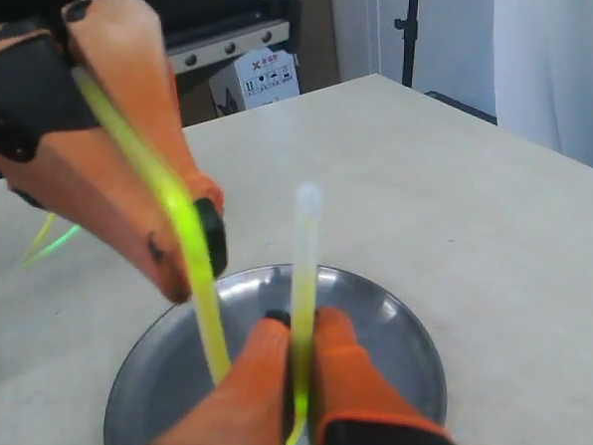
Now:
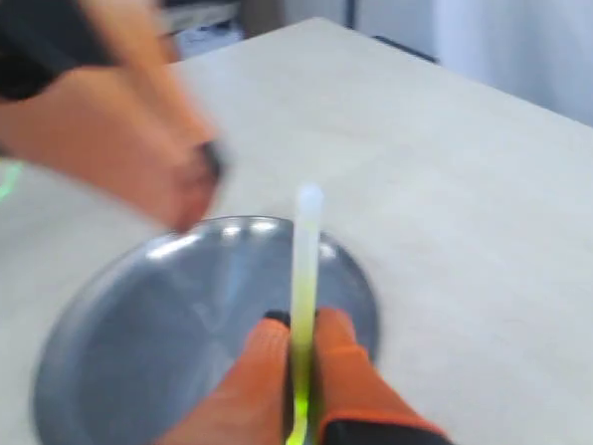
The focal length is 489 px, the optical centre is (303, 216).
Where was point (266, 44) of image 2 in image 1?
[323, 101]
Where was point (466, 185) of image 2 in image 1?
[530, 248]
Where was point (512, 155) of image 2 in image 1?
[578, 219]
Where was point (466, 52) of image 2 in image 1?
[523, 112]
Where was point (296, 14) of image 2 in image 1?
[348, 70]
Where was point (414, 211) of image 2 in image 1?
[476, 272]
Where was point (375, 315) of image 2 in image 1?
[439, 380]
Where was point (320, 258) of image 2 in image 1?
[381, 316]
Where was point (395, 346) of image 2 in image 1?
[460, 415]
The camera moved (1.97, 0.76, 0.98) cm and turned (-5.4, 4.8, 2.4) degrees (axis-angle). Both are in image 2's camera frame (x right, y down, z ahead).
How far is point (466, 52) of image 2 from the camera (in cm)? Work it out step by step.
Same point in image 1: (523, 112)
Lens distortion: small
With the camera's turn undone = (523, 112) rotated by (5.4, -4.8, -2.4) degrees = (475, 59)
Disparity in x = 475 − 466 = 9 px, too small to triangulate
Depth by eye ≈ 88.0 cm
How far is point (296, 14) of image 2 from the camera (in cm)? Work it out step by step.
Same point in image 1: (348, 70)
Lens distortion: small
With the camera's turn undone = (348, 70) rotated by (5.4, -4.8, -2.4) degrees = (300, 18)
Disparity in x = 300 − 296 = 4 px, too small to triangulate
Depth by eye ≈ 174.6 cm
